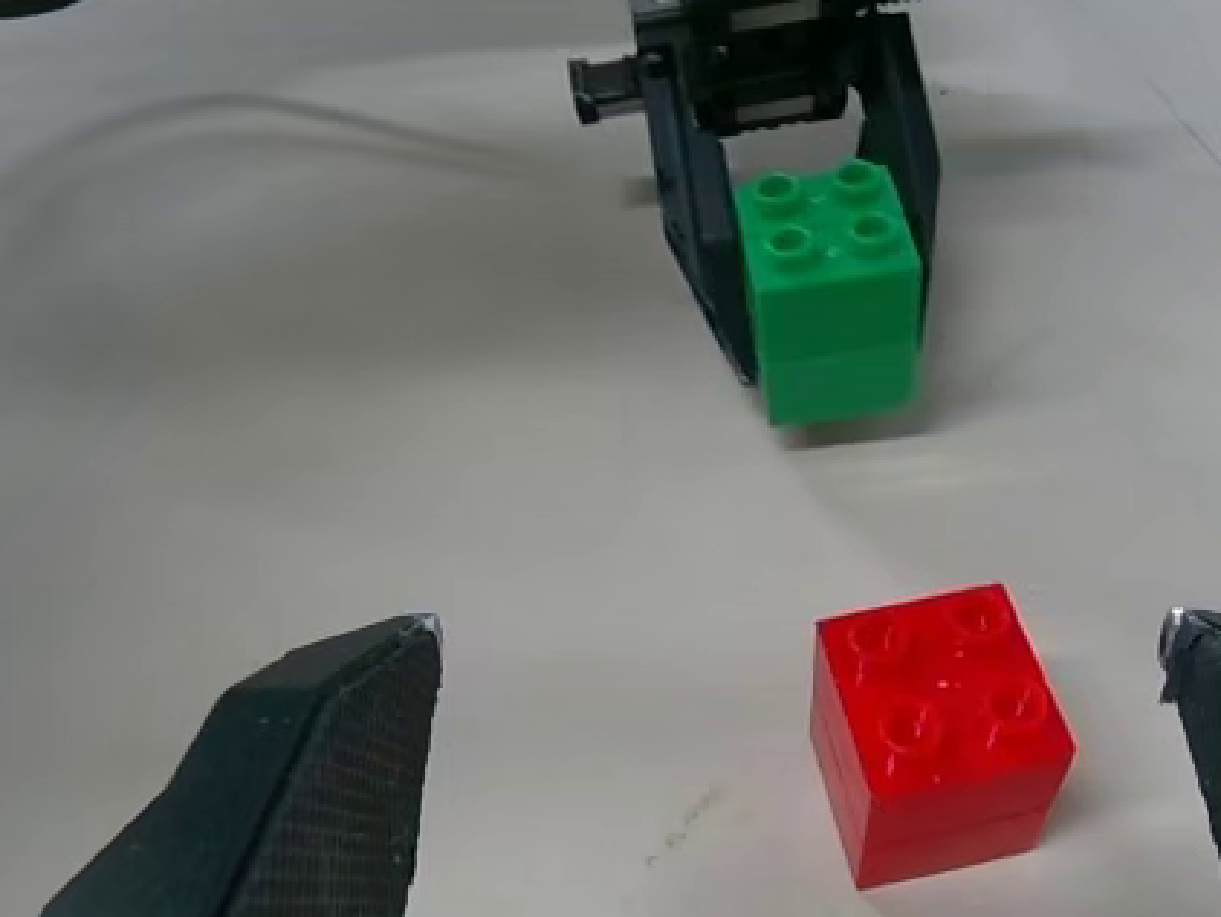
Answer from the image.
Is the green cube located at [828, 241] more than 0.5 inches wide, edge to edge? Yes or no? yes
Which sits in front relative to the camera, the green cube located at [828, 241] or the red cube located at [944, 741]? red cube
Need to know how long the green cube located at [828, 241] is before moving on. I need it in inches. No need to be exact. 2
